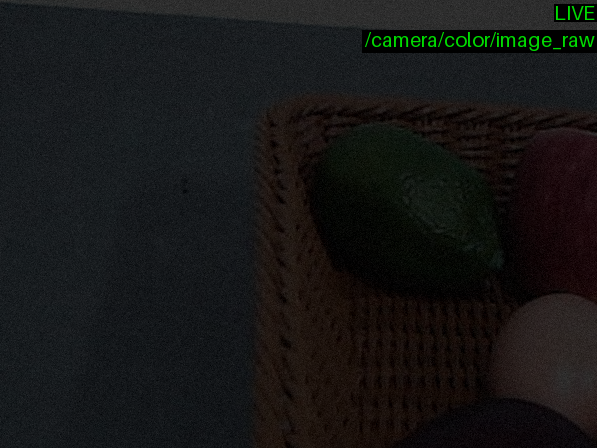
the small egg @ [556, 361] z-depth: 11.0 inches
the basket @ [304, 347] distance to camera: 10.1 inches
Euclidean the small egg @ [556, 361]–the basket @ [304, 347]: 3.1 inches
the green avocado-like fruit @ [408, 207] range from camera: 13.8 inches
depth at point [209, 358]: 13.7 inches
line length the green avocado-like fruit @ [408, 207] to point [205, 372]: 3.8 inches
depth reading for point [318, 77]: 24.6 inches
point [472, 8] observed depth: 28.6 inches
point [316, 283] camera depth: 12.7 inches
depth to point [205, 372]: 13.4 inches
